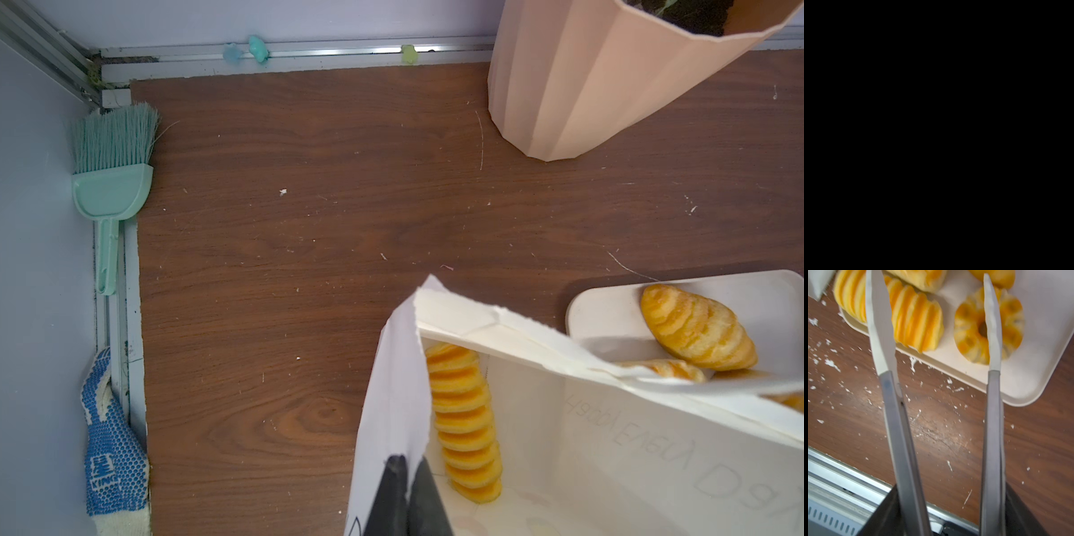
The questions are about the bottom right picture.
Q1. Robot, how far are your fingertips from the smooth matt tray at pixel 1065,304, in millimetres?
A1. 291

